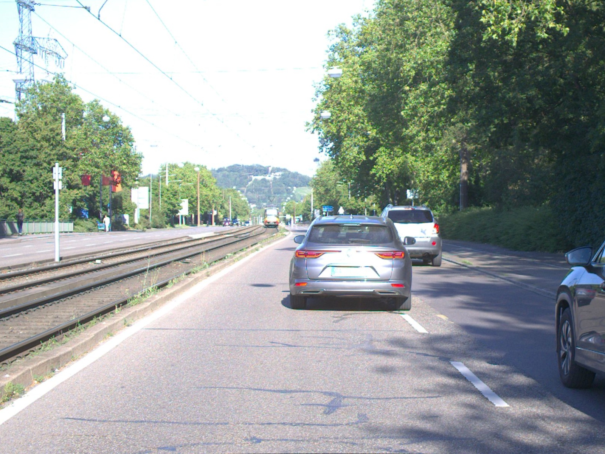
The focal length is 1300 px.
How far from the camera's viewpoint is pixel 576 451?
8.46 m

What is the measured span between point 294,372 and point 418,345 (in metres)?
2.90

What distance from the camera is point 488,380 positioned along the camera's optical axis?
11980 millimetres

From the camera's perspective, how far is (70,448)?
8315 millimetres

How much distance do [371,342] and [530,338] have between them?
2178mm

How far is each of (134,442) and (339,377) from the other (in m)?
3.69

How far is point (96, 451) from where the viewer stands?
8.33 m

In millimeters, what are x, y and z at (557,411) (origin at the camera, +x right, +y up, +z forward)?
(2026, -1456, 10260)

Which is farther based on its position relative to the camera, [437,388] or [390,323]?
[390,323]

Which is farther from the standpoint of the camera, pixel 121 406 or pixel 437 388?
pixel 437 388

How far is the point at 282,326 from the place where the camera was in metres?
17.4

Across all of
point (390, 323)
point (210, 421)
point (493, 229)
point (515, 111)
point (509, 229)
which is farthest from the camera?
point (493, 229)

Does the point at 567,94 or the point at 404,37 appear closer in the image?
the point at 567,94

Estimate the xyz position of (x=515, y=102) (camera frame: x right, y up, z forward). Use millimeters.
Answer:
(6551, 3795, 39786)

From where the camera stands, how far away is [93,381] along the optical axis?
1156 centimetres

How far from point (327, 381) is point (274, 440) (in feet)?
10.2

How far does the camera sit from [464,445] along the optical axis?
8695mm

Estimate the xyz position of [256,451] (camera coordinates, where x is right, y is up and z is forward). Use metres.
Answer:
(-0.30, -1.44, 8.36)

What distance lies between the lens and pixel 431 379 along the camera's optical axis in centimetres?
1203

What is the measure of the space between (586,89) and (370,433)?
1305 inches

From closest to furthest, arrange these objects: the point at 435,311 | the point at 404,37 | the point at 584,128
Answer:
the point at 435,311 → the point at 584,128 → the point at 404,37

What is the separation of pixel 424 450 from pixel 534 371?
4.56 meters

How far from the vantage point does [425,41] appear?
2633 inches
